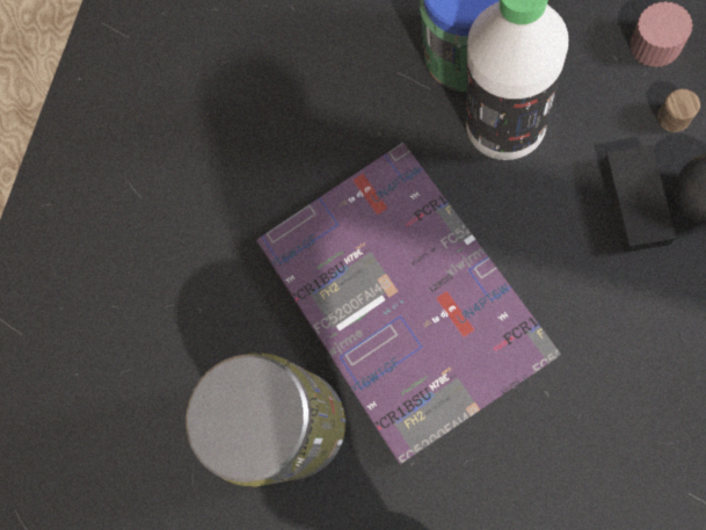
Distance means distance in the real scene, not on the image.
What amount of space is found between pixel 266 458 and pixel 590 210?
333 mm

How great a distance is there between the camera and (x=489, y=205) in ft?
1.908

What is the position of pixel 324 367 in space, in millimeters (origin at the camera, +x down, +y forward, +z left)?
(85, 567, 24)

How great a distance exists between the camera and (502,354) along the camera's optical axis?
1.746 feet

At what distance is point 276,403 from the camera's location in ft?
1.419

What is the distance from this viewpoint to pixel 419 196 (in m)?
0.577

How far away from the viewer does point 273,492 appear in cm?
54.7

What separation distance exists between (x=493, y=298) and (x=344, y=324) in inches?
4.77

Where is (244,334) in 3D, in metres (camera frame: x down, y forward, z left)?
(0.059, 0.585, 0.092)

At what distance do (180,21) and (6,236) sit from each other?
26.0cm

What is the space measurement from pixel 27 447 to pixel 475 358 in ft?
1.265

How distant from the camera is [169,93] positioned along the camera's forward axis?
0.658 meters

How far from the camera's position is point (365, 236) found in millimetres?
575

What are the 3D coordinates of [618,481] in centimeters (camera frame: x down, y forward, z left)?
(16.4, 50.9, -20.2)

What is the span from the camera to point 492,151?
581 mm

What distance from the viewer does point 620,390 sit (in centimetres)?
52.6

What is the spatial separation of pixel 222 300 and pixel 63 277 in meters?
0.150
